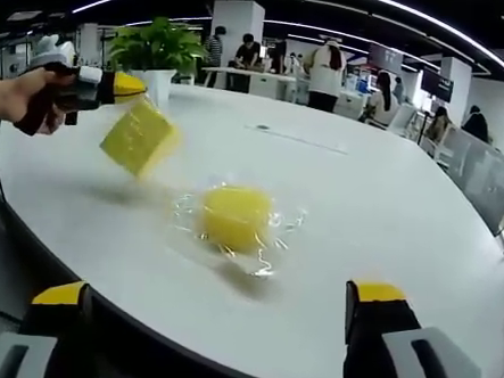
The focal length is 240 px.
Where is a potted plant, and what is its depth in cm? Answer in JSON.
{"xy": [155, 50], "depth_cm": 70.1}
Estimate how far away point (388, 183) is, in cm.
43.7
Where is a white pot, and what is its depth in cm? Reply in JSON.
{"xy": [157, 81], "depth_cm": 79.0}
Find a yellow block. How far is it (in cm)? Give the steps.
Position in the image: (142, 138)
Endpoints: (118, 163), (164, 117)
Size in pixels = √((164 - 118)² + (163 - 117)²) = 65 px
True size ≈ 8.6 cm
Distance = focal length × true size / size in pixels = 240 × 8.6 / 65 = 31.8 cm
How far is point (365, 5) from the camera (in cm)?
307.9
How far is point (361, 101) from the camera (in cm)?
270.9
